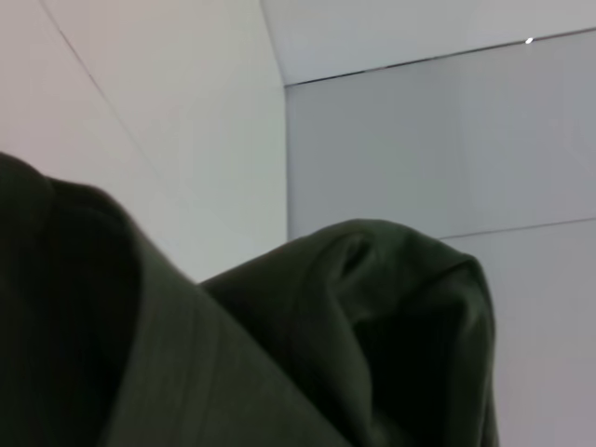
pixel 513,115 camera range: 972 millimeters
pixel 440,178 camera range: 942 millimeters
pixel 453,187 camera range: 928 millimeters
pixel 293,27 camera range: 1001 millimeters
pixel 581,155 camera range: 908 millimeters
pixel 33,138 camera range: 276 millimeters
